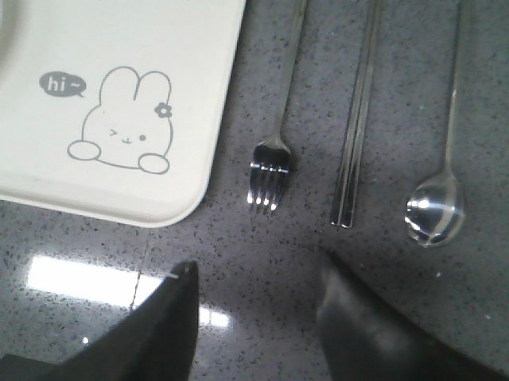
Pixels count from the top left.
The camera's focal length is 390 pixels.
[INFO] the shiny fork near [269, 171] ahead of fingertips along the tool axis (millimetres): 143
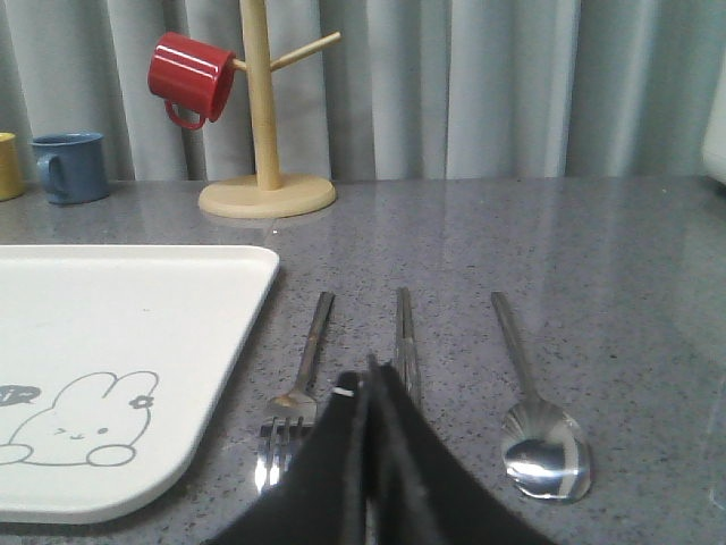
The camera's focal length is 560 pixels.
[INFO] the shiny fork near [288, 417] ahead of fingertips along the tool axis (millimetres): 122
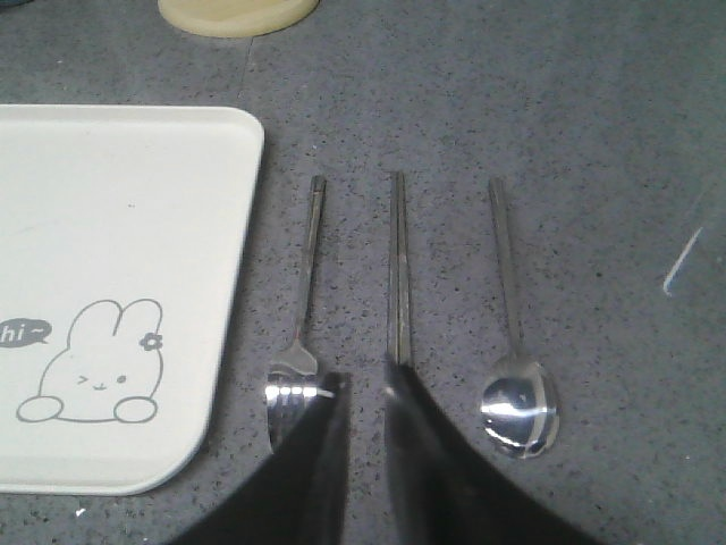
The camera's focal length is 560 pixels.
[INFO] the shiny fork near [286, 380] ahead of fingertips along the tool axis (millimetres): 144
